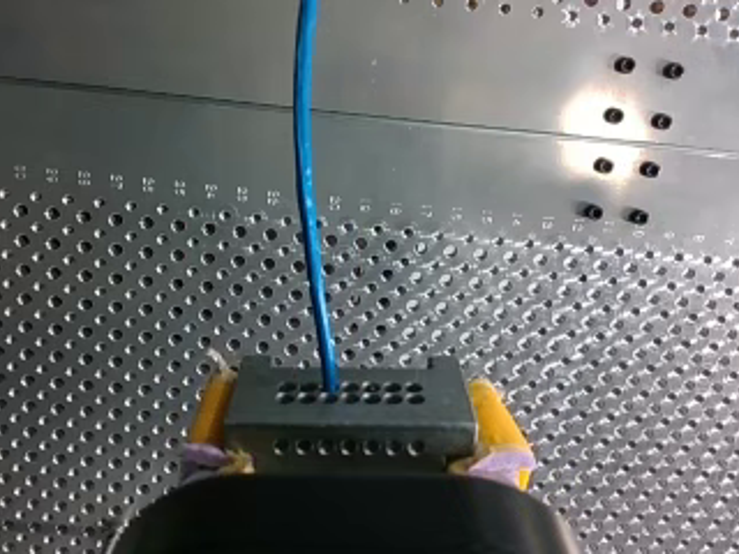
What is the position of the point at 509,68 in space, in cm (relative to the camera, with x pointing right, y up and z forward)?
(8.5, 12.7, 43.1)

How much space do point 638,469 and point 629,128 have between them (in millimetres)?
247

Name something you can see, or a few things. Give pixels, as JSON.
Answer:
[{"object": "dark connector", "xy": [352, 430]}]

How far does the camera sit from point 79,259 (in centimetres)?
45.2

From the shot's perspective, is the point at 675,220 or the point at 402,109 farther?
the point at 675,220

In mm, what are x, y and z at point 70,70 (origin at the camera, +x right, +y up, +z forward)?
(-181, 125, 419)

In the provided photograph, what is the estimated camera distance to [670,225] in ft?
1.521

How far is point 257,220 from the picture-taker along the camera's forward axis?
0.452 metres

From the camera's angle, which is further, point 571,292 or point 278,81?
point 571,292

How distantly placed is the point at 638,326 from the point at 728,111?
14.7 cm

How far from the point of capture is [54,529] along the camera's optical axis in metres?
0.509

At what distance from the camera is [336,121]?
0.435 metres

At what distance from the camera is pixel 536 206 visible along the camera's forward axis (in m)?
0.456

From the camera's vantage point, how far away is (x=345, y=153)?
0.441 meters

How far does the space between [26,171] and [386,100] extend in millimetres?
231

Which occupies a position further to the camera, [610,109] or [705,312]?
[705,312]

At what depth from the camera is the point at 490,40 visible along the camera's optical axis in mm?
426

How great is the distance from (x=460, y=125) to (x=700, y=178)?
15.8 cm
